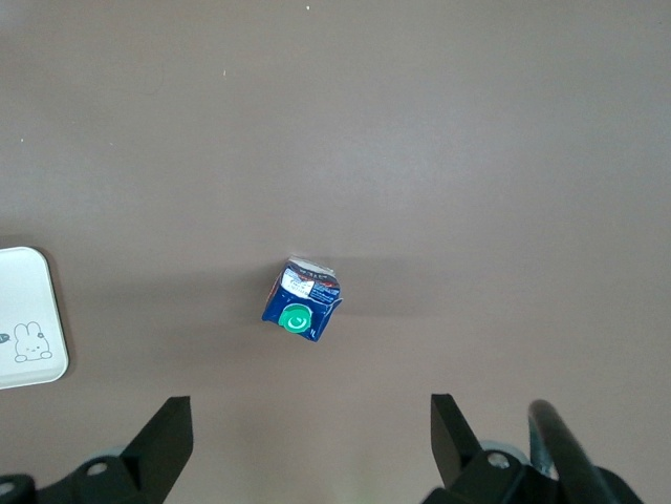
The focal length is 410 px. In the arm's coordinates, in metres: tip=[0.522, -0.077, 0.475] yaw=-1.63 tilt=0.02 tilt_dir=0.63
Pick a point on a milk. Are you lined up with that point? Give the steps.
Milk: pixel (301, 302)
Going straight down, the gripper lands at: (332, 261)
Gap right in the picture ~ -0.031 m
Gap up in the picture ~ -0.020 m
Picture right, in the arm's axes = (cos(yaw), sin(yaw)) = (cos(-1.63), sin(-1.63)) = (-0.059, -0.998)
Picture up, in the arm's axes = (-sin(yaw), cos(yaw)) = (0.998, -0.059)
Move = gap right * picture right + gap up * picture up = -0.031 * (-0.059, -0.998) + (-0.020) * (0.998, -0.059) = (-0.018, 0.032) m
Target = tip + move = (0.522, -0.077) + (-0.018, 0.032) = (0.504, -0.045) m
Length of the move = sqrt((-0.018)**2 + 0.032**2) = 0.037 m
Lined up (within 0.02 m)? 0.037 >= 0.02, so no
